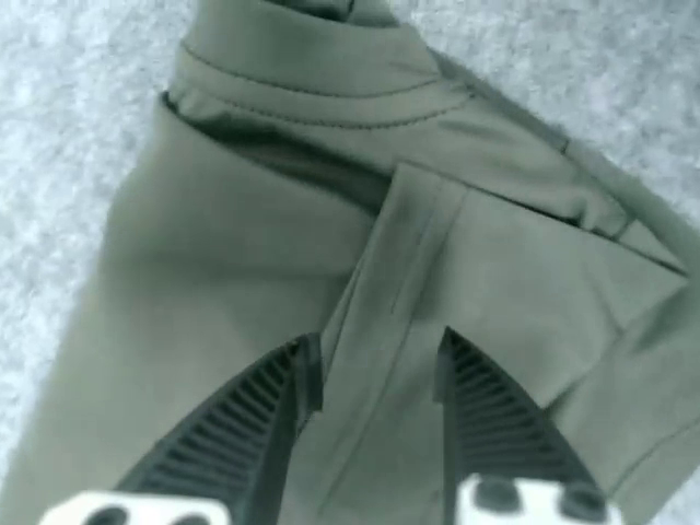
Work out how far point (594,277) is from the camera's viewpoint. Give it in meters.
approx. 0.128 meters

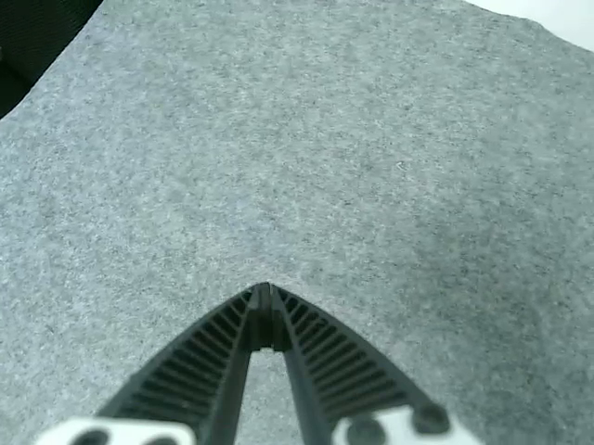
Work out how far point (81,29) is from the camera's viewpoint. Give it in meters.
approx. 0.434 meters

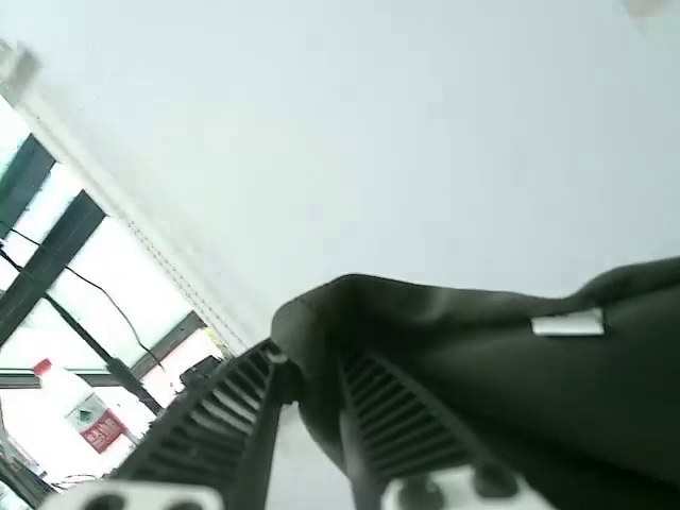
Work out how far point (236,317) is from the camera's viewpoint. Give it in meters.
approx. 0.696 meters

